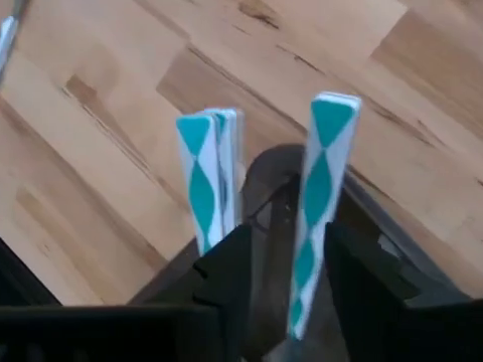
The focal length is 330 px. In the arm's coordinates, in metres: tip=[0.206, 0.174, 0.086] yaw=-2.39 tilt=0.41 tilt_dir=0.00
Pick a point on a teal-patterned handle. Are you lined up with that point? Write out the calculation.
Teal-patterned handle: pixel (313, 201)
Spot straight below the gripper: (298, 227)
Gap right in the picture ≈ 0.006 m
Gap up in the picture ≈ 0.011 m
Picture right, in the arm's axes = (cos(yaw), sin(yaw)) = (cos(-2.39), sin(-2.39)) = (-0.731, -0.683)
Picture up, in the arm's axes = (-sin(yaw), cos(yaw)) = (0.683, -0.731)
Move = gap right × picture right + gap up × picture up = 0.006 × (-0.731, -0.683) + 0.011 × (0.683, -0.731) = (0.003, -0.012) m
Goal = tip + move = (0.206, 0.174) + (0.003, -0.012) = (0.209, 0.162) m
Length of the move = √(0.003² + (-0.012)²) = 0.012 m
Lined up (within 0.02 m)? 0.012 < 0.02, so yes
